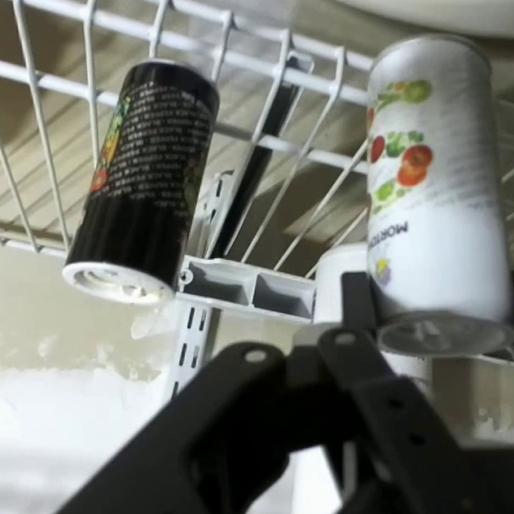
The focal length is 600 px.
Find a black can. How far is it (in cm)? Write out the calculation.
Pixel: (152, 173)
Opposite edges: (113, 301), (184, 65)
Apparent size = sqrt((184 - 113)^2 + (301 - 65)^2) = 246 px
Actual size ≈ 10.0 cm
Distance = focal length * actual size / apparent size = 600 * 10.0 / 246 = 24.4 cm
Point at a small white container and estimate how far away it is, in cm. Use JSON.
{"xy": [437, 173], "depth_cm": 16.3}
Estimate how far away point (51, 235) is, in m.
0.510
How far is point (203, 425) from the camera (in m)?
0.098
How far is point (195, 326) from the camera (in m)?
0.513
